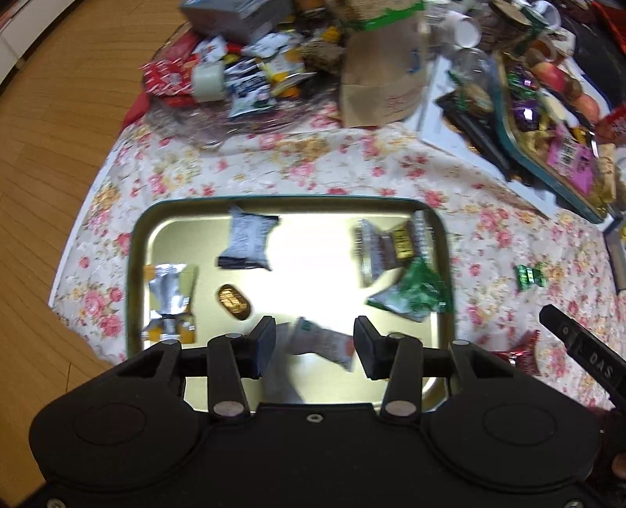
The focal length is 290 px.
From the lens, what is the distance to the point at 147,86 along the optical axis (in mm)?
245

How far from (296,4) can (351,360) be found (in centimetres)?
43.6

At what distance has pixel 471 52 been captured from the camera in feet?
0.98

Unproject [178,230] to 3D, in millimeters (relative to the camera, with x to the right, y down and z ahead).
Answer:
(-138, -24, 269)

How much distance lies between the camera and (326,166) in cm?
29.7

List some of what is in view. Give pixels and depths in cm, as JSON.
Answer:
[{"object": "matt paper bag", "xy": [381, 84], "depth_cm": 25.7}, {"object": "tray", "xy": [135, 250], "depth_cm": 24.0}]

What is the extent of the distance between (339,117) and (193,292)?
9.46 inches

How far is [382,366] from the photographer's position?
0.10m

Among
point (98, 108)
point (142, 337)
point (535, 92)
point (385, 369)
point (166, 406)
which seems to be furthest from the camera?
point (98, 108)

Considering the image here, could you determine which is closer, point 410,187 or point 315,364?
point 315,364

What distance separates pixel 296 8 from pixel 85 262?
409 mm

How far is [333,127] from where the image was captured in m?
0.30

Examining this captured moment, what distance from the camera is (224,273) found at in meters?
0.27

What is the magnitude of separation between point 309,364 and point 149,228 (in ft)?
0.68

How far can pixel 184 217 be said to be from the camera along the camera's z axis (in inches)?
10.64

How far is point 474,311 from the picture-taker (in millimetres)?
287

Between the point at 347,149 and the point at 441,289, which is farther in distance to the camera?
the point at 347,149

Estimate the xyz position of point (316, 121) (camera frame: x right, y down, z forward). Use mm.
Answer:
(0, -147, 298)
